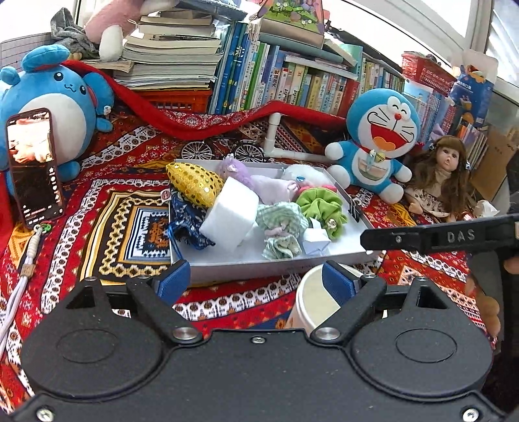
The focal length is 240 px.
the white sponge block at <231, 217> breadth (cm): 4.8
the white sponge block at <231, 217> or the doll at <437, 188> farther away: doll
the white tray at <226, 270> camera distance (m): 0.252
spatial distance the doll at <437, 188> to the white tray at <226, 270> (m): 0.573
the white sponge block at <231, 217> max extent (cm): 7.8
